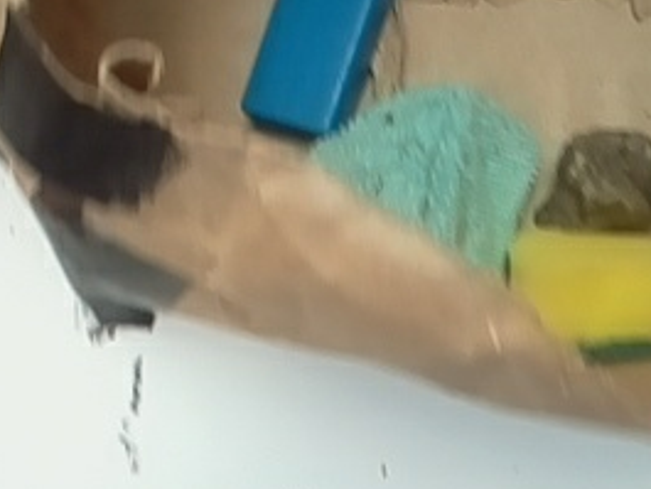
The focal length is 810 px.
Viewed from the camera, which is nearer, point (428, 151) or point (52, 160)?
point (52, 160)

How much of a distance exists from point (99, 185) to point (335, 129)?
112 millimetres

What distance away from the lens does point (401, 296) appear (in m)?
0.127

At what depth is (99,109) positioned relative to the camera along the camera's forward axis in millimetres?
124

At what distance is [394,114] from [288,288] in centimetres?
11.1

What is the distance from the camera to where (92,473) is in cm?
26.6

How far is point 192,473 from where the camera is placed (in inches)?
10.36

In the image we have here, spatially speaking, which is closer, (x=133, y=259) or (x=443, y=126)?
(x=133, y=259)

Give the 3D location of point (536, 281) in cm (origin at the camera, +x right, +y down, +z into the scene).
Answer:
(5.9, 1.0, 22.8)

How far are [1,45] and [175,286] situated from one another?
0.056 meters

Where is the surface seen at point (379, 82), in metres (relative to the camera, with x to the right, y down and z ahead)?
(0.016, -0.048, 0.252)

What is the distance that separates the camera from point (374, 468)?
0.848 ft

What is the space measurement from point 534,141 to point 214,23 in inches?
4.14

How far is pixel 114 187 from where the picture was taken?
0.139 meters

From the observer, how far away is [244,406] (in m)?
0.264

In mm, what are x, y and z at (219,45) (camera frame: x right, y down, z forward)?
(-33, -62, 263)

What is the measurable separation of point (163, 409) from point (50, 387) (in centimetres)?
4.0

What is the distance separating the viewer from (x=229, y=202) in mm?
133

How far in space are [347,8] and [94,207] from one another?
0.124 m

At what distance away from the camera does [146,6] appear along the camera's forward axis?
265 millimetres
